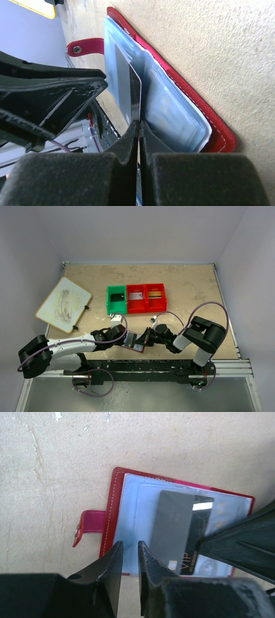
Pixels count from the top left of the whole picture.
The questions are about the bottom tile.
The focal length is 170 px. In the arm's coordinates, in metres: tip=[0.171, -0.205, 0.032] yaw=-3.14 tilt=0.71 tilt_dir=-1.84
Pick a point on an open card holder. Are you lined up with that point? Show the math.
Open card holder: pixel (112, 506)
Going straight down, the gripper lands at: (128, 540)
Gap right in the image ~ -0.014 m
Gap up in the image ~ 0.033 m
Image right, in the arm's axes = (cos(yaw), sin(yaw)) = (cos(-3.14), sin(-3.14)) = (-1.000, -0.002)
Image up, in the arm's axes = (-sin(yaw), cos(yaw)) = (0.002, -1.000)
Move = gap right * image right + gap up * image up = -0.014 * (-1.000, -0.002) + 0.033 * (0.002, -1.000) = (0.014, -0.033) m
New position = tip + move = (0.171, -0.205) + (0.014, -0.033) = (0.185, -0.238) m
Length of the move = sqrt(0.014**2 + (-0.033)**2) = 0.036 m
Lined up (within 0.02 m)? 0.036 >= 0.02, so no
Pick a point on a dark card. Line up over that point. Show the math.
Dark card: pixel (178, 523)
Going straight down, the gripper lands at: (128, 540)
Gap right in the image ~ 0.050 m
Gap up in the image ~ 0.015 m
Image right, in the arm's axes = (cos(yaw), sin(yaw)) = (cos(-3.14), sin(-3.14)) = (-1.000, -0.002)
Image up, in the arm's axes = (-sin(yaw), cos(yaw)) = (0.002, -1.000)
Move = gap right * image right + gap up * image up = 0.050 * (-1.000, -0.002) + 0.015 * (0.002, -1.000) = (-0.050, -0.015) m
New position = tip + move = (0.171, -0.205) + (-0.050, -0.015) = (0.121, -0.220) m
Length of the move = sqrt((-0.050)**2 + (-0.015)**2) = 0.052 m
Lined up to begin with (within 0.02 m)? 0.052 >= 0.02, so no
